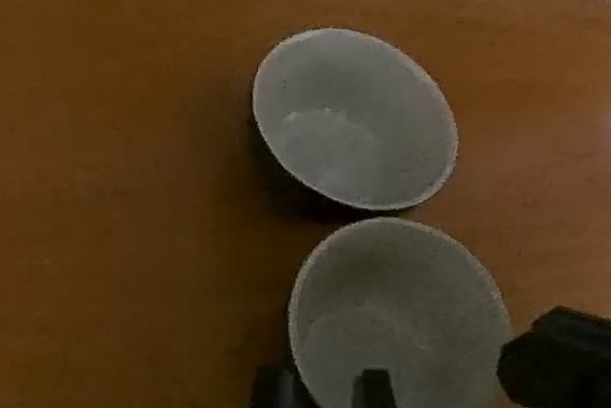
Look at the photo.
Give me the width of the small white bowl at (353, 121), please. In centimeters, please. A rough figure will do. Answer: Roughly 6 cm
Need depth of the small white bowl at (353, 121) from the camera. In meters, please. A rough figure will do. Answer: Roughly 0.19 m
